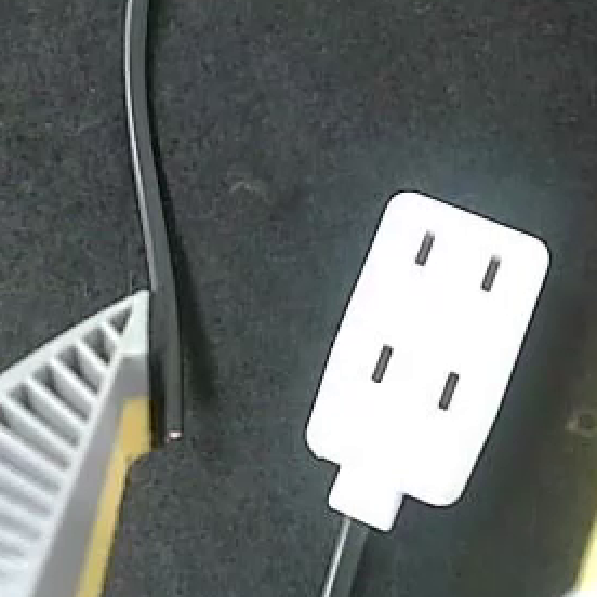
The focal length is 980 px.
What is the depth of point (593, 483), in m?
0.17
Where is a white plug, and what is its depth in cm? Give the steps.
Pixel: (431, 336)
Edge pixels: (362, 520), (474, 216)
Apparent size = √((474 - 362)² + (520 - 216)²) = 324 px
Actual size ≈ 5.5 cm
Depth = focal length · actual size / apparent size = 980 · 5.5 / 324 = 16.6 cm
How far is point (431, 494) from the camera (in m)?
0.16
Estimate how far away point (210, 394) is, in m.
0.18
